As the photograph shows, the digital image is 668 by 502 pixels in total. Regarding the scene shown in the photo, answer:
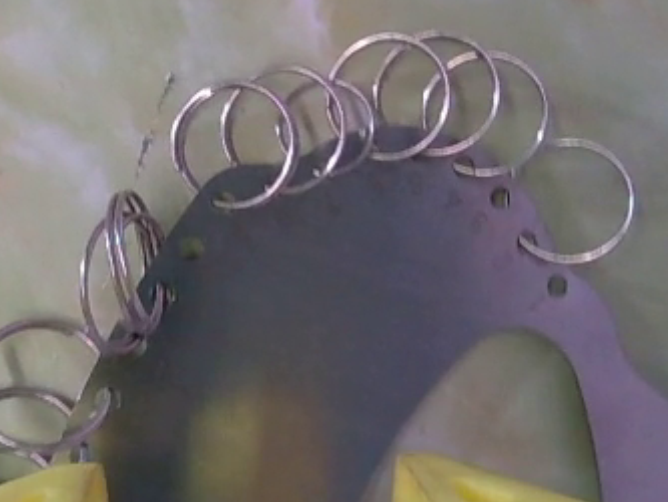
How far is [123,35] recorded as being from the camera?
137 millimetres

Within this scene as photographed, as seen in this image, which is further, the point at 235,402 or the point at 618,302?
the point at 618,302

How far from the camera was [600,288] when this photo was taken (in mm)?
158

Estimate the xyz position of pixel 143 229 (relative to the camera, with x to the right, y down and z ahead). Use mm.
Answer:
(-34, -4, 136)

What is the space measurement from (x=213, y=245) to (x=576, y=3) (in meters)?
0.089

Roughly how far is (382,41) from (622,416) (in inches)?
3.33

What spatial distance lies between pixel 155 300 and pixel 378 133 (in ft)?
0.170

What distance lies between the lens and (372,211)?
0.146 meters

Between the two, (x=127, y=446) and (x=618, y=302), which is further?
(x=618, y=302)

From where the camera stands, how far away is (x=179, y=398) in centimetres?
13.6

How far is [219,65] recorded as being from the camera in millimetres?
142

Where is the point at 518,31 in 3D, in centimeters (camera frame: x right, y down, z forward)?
(3.6, -4.4, 15.8)

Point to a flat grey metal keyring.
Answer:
[271, 310]

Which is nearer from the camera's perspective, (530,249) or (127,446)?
(127,446)

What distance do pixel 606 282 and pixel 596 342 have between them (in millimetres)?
12

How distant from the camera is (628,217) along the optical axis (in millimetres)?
161

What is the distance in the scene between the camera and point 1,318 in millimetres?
129

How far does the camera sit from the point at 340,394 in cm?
14.4
